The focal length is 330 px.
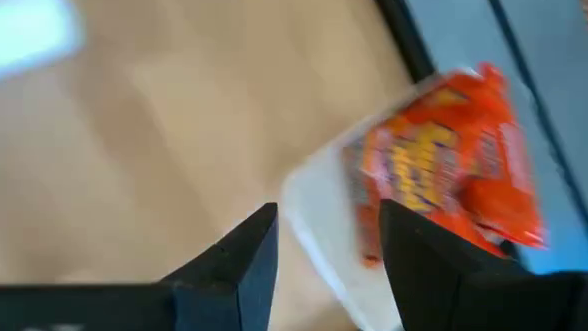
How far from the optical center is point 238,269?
2.52 inches

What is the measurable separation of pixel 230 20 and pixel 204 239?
19.1 centimetres

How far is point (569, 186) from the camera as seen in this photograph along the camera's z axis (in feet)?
5.068

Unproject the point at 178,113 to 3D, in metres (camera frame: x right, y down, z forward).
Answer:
(-0.096, -0.043, 0.272)

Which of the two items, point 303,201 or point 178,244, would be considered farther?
point 303,201

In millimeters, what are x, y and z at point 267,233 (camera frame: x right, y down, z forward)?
(-7, 17, 82)

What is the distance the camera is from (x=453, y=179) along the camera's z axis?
0.237 metres

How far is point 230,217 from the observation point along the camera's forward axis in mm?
282

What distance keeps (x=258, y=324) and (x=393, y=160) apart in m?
0.203

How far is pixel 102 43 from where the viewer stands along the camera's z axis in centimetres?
25.7

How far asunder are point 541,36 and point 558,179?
676 mm

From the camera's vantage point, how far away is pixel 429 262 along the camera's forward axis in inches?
2.95

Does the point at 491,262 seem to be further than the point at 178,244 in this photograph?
No

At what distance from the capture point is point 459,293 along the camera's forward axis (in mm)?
64

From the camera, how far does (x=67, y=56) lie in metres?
0.250

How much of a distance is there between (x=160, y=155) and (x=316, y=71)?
15.8 centimetres

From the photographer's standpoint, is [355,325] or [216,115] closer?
[216,115]

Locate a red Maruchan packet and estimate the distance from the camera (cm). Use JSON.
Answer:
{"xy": [445, 167], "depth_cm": 23.7}
